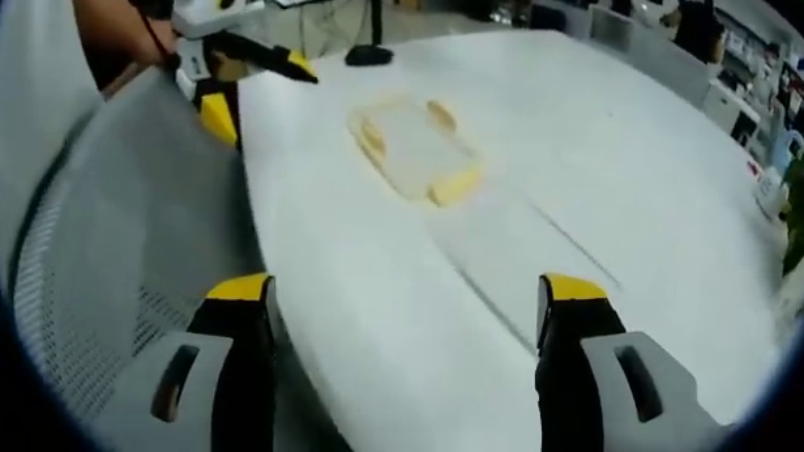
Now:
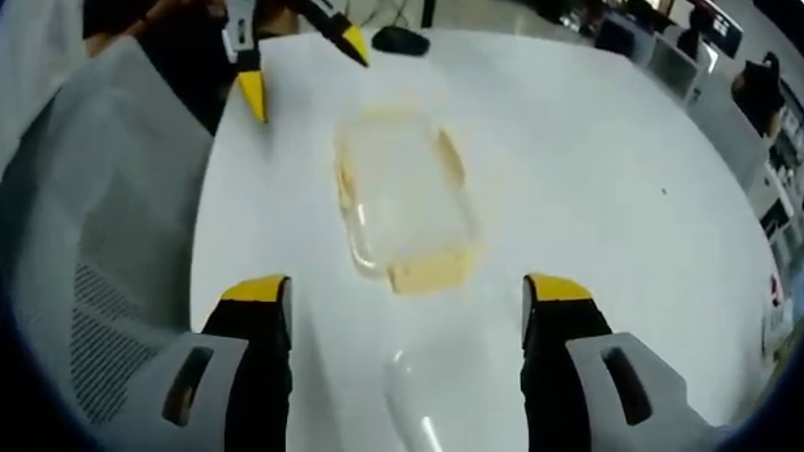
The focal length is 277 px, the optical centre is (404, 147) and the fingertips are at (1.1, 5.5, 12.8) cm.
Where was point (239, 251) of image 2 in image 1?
[302, 211]
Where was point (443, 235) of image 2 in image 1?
[454, 164]
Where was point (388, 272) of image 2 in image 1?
[427, 193]
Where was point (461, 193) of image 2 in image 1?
[456, 137]
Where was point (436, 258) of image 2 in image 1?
[455, 178]
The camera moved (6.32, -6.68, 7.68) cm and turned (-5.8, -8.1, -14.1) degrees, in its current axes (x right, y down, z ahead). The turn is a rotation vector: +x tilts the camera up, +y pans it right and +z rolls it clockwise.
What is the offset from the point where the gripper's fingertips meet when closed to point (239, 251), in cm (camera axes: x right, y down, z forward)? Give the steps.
Same point in image 1: (302, 211)
Lens distortion: too large to triangulate
Depth by eye ≈ 18.7 cm
Right of the camera ≈ -13.6 cm
Down from the camera ≈ 8.6 cm
Offset = (right, down, depth) − fingertips = (-13.6, 8.6, 18.7) − (1.1, 5.5, 12.8) = (-14.7, 3.1, 5.9) cm
Between the fingers? no
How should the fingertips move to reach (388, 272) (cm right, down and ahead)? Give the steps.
Same point in image 1: (427, 193)
Lens distortion: too large to triangulate
Depth by eye ≈ 19.5 cm
Right of the camera ≈ -1.2 cm
Down from the camera ≈ 9.5 cm
Offset = (right, down, depth) − fingertips = (-1.2, 9.5, 19.5) − (1.1, 5.5, 12.8) = (-2.3, 4.0, 6.7) cm
Between the fingers? no
